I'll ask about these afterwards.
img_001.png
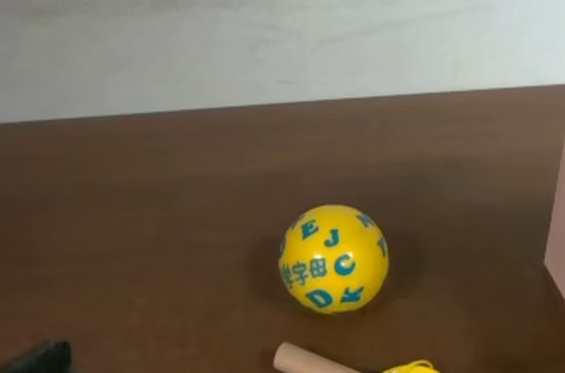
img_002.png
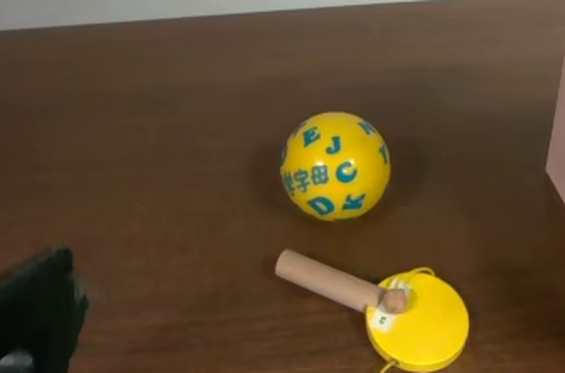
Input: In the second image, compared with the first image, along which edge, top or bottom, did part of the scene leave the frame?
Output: top
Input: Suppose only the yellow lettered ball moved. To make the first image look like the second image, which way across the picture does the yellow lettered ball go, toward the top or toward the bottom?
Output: toward the top
